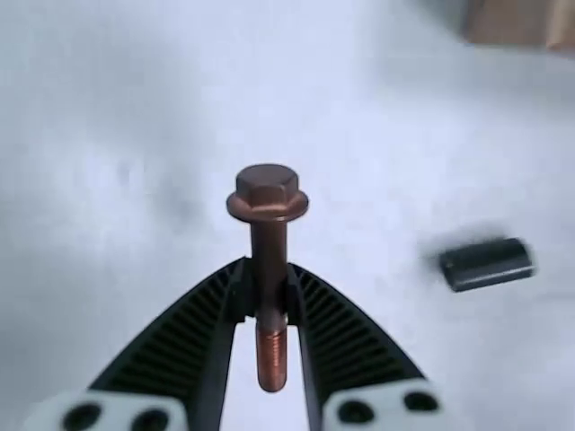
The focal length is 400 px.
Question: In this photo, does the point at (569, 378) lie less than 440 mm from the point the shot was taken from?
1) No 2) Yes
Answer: 2) Yes

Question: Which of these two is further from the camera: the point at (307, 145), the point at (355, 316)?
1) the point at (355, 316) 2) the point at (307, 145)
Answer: 2) the point at (307, 145)

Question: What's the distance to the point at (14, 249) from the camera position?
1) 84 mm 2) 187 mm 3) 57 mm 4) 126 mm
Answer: 2) 187 mm

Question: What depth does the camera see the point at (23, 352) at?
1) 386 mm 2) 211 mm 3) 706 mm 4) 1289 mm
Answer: 2) 211 mm

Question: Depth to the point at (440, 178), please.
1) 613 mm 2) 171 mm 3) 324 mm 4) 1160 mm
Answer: 2) 171 mm

